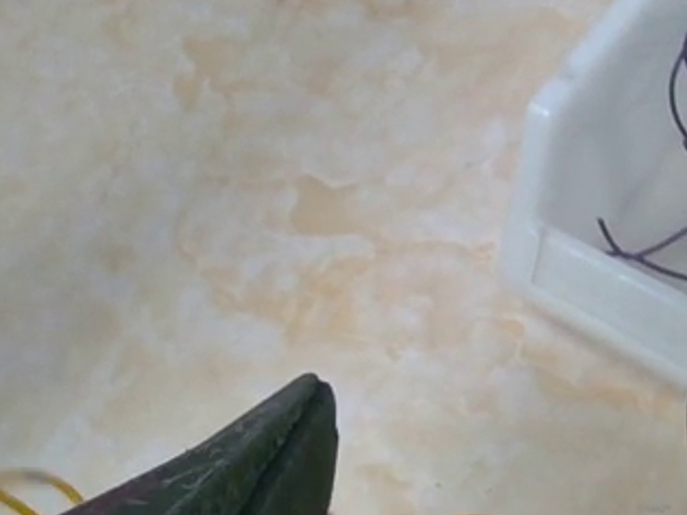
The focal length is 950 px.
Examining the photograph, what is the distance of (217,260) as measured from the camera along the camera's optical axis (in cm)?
41.8

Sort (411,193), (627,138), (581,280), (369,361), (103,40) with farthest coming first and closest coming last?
(103,40) → (411,193) → (369,361) → (627,138) → (581,280)

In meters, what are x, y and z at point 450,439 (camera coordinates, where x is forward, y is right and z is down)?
(0.332, 0.038, 0.064)

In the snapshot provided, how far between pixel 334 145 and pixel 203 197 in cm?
6.3

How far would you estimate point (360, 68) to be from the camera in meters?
0.442

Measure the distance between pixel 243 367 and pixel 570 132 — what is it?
165mm

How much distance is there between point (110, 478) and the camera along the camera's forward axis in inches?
15.15

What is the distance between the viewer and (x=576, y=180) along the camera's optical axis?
308mm

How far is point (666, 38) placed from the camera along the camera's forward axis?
310mm

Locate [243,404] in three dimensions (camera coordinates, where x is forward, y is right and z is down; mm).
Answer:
(376, -36, 56)

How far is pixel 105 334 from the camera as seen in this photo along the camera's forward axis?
0.422 m

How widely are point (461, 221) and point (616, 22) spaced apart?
0.361ft

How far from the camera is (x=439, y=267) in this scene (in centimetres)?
37.0

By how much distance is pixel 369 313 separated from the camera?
0.373 m

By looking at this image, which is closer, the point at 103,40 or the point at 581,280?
the point at 581,280

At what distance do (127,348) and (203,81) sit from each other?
0.458 feet

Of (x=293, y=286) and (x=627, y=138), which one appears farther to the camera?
(x=293, y=286)

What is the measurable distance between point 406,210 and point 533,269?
0.302 feet

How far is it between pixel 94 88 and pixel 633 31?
0.302 m

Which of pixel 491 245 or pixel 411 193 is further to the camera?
pixel 411 193

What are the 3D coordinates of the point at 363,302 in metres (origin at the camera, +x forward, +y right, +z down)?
(0.377, 0.009, 0.017)

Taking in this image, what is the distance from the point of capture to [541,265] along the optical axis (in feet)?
1.004

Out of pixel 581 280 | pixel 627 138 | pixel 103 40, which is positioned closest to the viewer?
pixel 581 280
